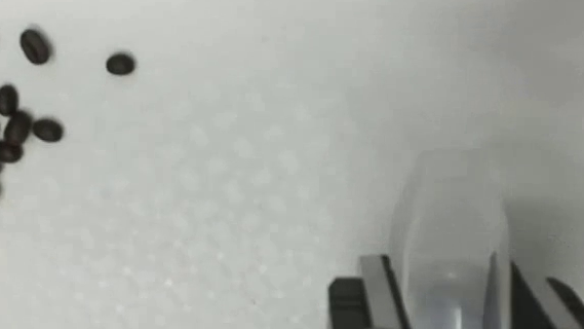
Seen from the camera, point 192,264 lies at a depth of 11 inches.
Relative to the camera, point 509,82 sits at a depth of 10 inches.
The range from the camera to point 440,67 is 10 inches.
Measured point to point, point 509,82 and point 199,180 are 4 inches apart.
Point 254,130 appears at a camera distance of 11 inches.
From the viewpoint of this photo, point 199,180 is 11 inches away.
